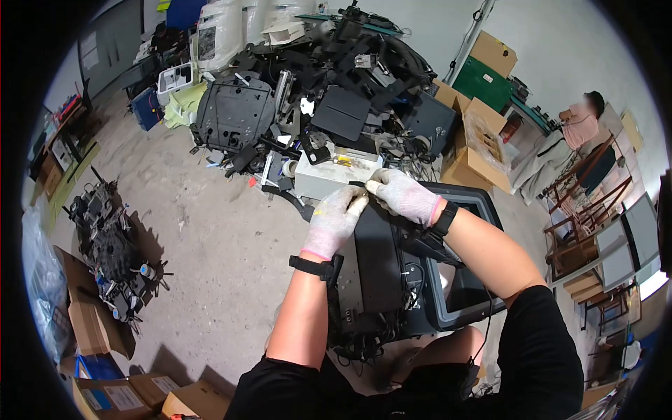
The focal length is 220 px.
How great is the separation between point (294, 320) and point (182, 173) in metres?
1.362

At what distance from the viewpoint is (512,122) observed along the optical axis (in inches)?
58.31

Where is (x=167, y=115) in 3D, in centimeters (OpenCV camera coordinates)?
(-161.7, -97.0, 120.6)

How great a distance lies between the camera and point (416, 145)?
54.26 inches

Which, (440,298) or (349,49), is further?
(349,49)

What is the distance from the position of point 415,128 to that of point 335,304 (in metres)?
1.353

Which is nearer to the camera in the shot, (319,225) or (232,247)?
(319,225)

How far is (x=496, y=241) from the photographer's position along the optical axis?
28.1 centimetres

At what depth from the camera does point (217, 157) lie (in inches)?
45.69

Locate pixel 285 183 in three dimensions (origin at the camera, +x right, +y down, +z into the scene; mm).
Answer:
(-345, -220, 1128)

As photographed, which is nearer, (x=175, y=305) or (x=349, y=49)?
(x=175, y=305)

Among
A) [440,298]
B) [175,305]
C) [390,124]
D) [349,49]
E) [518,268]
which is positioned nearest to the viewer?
[518,268]

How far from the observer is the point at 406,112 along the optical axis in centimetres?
142.0

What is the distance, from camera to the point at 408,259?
0.454 meters

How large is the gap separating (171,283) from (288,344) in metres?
0.931

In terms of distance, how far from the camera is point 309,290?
343 millimetres

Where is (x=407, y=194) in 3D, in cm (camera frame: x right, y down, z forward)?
(9.3, -4.7, 33.0)

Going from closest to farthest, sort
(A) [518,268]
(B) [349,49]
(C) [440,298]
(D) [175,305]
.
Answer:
(A) [518,268], (C) [440,298], (D) [175,305], (B) [349,49]

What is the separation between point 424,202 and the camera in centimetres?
32.4

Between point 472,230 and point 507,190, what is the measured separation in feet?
3.488

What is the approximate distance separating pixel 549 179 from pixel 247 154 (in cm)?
250.4

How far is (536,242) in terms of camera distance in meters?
1.347

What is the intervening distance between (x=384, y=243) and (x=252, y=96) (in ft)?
3.959
